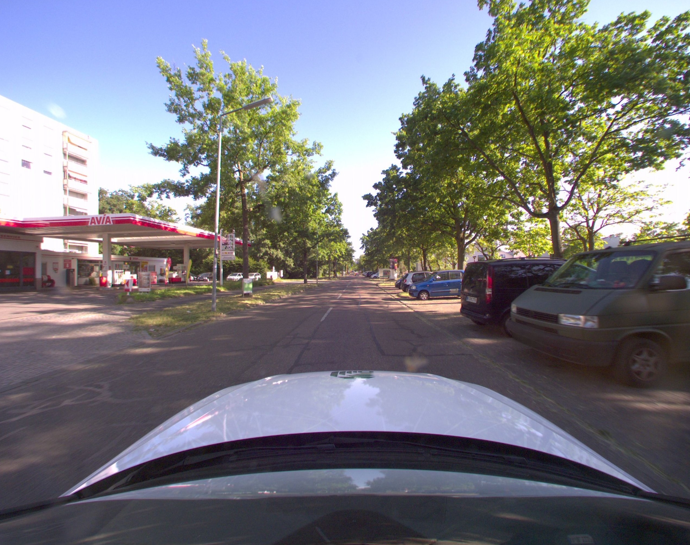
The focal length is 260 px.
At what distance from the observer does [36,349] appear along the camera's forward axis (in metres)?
6.16

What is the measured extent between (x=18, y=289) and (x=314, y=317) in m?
27.0

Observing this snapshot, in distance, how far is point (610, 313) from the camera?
3.45 metres

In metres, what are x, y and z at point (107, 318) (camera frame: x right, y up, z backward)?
(-9.01, -1.70, -10.16)

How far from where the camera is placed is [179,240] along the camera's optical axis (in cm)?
2795

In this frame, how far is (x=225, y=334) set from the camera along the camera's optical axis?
7261 millimetres

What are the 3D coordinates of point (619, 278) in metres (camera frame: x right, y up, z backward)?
(3.86, -0.09, -3.67)

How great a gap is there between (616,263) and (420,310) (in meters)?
6.00

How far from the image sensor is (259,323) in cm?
865

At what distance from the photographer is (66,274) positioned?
81.5 ft

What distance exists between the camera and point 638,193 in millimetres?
17585

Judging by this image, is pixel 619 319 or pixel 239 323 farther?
pixel 239 323

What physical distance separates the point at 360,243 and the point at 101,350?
58947 mm

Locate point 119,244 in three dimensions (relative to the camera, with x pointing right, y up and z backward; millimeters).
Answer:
(-25581, 3125, -30390)

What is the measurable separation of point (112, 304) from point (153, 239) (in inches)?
681

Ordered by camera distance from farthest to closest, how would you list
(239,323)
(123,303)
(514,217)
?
(514,217) > (123,303) > (239,323)

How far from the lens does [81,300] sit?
15.3 m

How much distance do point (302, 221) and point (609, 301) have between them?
91.7ft

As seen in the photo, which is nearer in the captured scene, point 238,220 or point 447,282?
point 447,282

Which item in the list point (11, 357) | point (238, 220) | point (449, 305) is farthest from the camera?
point (238, 220)

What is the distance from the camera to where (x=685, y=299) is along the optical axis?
3420 mm

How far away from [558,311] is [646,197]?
22049mm

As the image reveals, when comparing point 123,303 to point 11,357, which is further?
point 123,303
